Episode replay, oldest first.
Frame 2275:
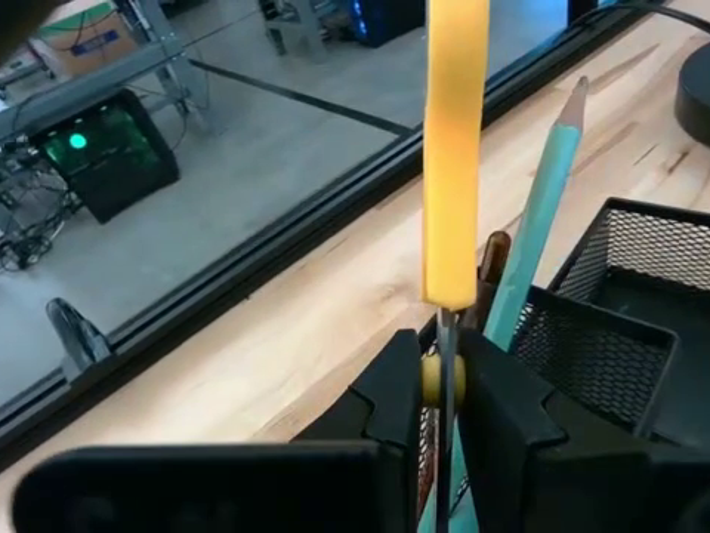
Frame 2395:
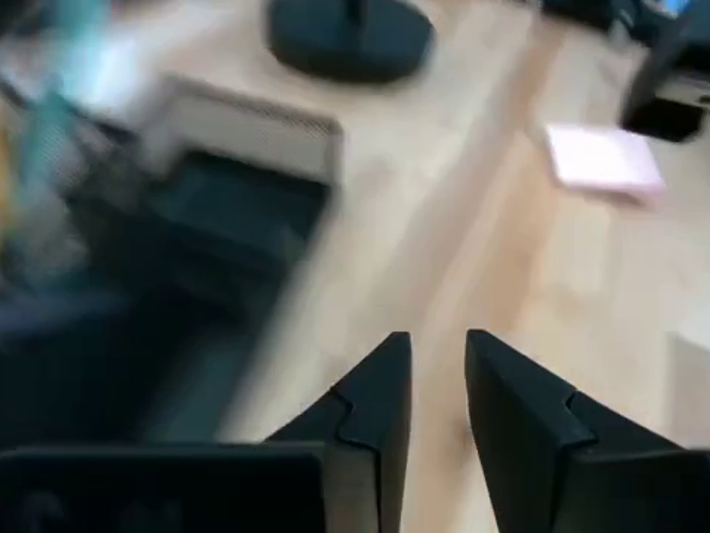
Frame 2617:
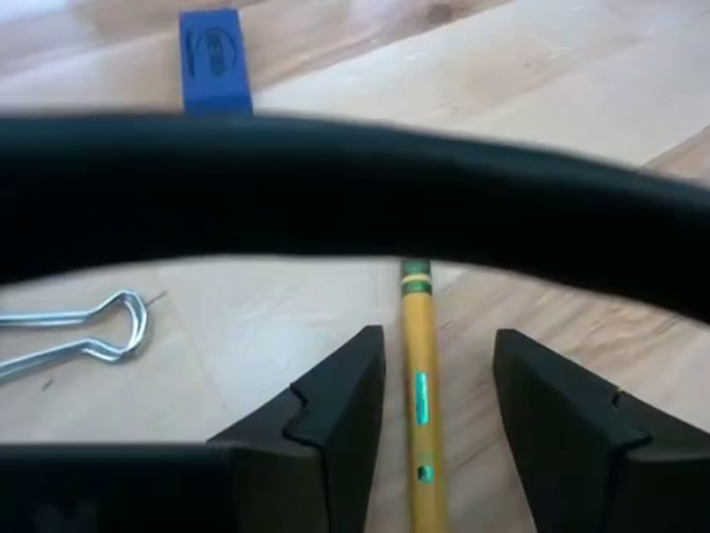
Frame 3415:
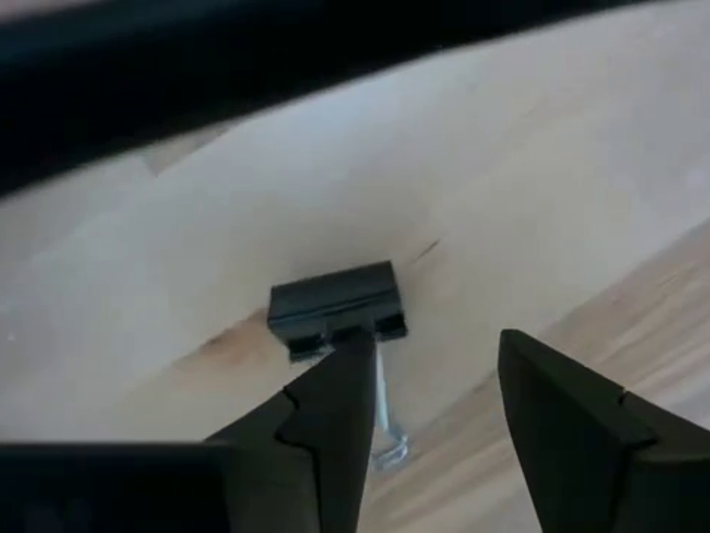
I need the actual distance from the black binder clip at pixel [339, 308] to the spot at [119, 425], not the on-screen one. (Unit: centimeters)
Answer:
~7.2 centimetres
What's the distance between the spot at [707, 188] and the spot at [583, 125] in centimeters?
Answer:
~4.0 centimetres
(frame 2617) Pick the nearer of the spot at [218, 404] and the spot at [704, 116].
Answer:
The spot at [218, 404]
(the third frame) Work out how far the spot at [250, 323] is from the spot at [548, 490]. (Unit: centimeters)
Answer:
~7.3 centimetres
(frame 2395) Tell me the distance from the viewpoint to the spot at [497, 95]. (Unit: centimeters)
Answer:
~42.8 centimetres
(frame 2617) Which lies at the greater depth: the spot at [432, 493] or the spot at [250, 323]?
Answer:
The spot at [250, 323]
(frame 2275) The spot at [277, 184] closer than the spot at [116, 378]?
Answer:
No
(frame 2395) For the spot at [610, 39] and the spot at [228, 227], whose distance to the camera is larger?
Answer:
The spot at [610, 39]
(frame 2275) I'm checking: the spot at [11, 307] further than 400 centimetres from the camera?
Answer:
No
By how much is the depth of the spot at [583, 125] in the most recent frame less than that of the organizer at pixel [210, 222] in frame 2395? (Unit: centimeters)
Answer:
15.6 centimetres
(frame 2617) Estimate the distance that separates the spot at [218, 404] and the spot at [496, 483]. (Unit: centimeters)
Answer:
~6.3 centimetres
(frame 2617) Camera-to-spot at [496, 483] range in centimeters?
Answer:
~9.9 centimetres
